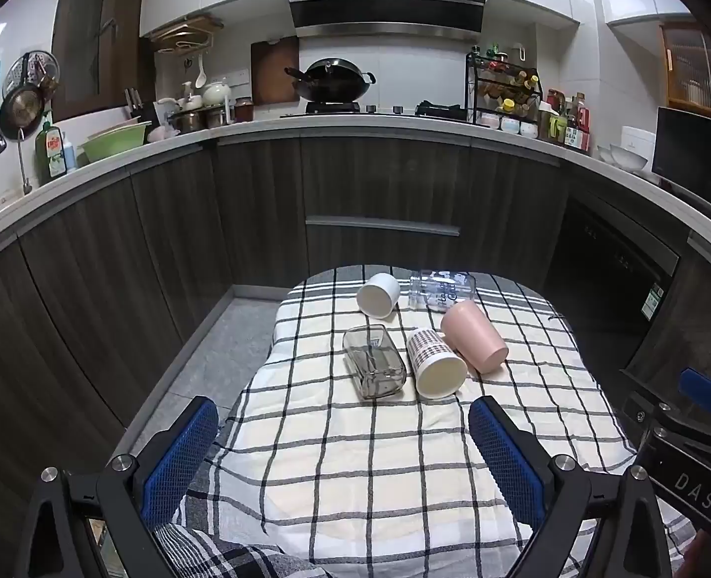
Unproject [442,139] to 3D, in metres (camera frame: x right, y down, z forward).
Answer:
(0.300, -0.514, 0.932)

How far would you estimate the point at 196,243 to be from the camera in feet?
3.47

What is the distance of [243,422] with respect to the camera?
35.3 cm

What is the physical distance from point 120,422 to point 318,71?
1.40m

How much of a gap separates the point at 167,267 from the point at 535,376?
1073mm

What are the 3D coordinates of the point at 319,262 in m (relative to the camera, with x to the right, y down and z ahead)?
(-0.147, -0.112, 1.261)

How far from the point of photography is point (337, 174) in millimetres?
1056

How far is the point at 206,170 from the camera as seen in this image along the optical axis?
104.6cm

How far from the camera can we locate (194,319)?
1.10 meters

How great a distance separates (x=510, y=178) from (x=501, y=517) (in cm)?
104.5

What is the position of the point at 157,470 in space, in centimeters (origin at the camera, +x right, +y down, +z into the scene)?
(-5.3, 4.8, 5.8)

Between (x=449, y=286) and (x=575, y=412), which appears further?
(x=449, y=286)

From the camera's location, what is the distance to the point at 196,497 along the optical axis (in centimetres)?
20.9

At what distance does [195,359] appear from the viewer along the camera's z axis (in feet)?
3.59

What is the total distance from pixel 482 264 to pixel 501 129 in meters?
0.62

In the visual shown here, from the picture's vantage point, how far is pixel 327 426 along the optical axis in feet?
1.17

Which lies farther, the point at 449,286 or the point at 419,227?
the point at 419,227

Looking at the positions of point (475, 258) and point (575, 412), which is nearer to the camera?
point (575, 412)

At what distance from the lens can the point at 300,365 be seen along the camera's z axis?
44.8cm

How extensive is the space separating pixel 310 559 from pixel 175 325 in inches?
38.78

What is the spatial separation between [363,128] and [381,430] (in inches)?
37.07

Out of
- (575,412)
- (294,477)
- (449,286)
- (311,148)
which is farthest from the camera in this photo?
(311,148)

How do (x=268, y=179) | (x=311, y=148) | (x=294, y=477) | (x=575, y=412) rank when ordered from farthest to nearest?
(x=268, y=179) > (x=311, y=148) > (x=575, y=412) > (x=294, y=477)
